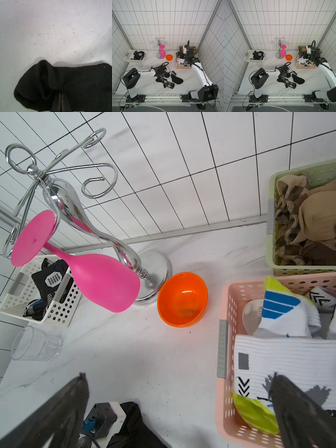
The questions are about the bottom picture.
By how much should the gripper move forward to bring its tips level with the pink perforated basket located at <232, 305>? 222 mm.
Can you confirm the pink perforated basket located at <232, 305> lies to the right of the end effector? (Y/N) Y
